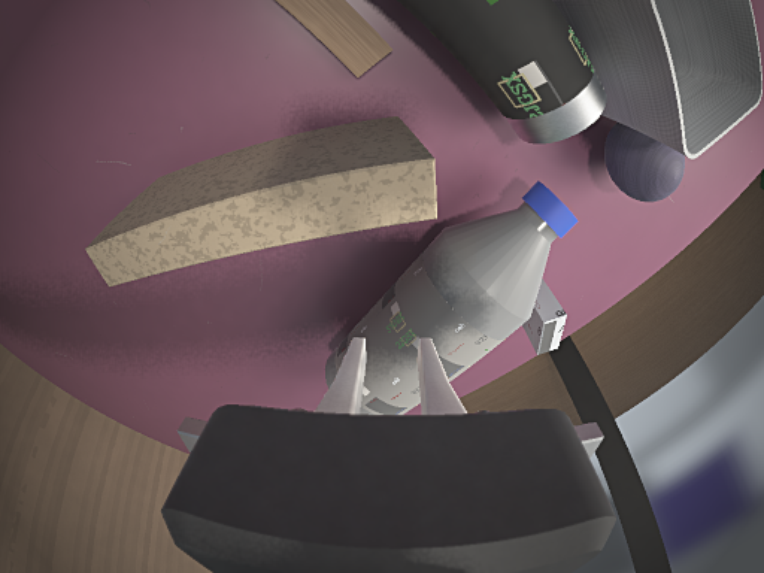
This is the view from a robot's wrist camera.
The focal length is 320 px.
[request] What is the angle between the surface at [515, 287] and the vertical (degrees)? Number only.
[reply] 57
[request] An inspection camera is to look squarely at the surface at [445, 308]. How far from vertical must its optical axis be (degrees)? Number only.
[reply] 46
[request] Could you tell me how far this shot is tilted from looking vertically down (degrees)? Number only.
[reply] 41
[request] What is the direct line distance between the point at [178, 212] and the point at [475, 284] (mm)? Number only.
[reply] 125
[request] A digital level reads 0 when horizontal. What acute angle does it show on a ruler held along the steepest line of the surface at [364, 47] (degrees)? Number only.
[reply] 0
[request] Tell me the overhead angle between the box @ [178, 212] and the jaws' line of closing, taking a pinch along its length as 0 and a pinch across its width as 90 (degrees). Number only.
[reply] 6
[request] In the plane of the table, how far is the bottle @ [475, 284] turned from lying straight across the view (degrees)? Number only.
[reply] 54
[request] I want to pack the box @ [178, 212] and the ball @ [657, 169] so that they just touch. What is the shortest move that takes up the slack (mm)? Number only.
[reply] 120
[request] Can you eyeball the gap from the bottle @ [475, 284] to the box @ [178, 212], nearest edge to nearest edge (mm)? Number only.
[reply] 39
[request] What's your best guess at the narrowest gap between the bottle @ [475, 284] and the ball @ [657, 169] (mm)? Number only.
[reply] 42
